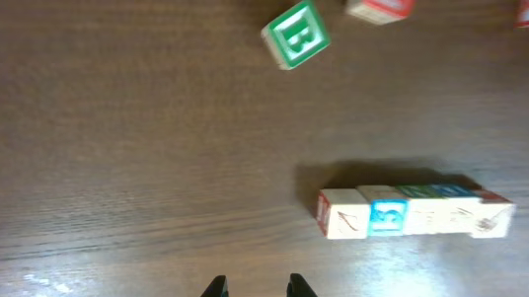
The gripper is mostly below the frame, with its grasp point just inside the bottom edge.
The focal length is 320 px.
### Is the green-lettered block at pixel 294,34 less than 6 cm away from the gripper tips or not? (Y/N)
N

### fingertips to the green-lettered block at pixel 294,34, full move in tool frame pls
right by 2.0 cm, up by 6.6 cm and forward by 13.8 cm

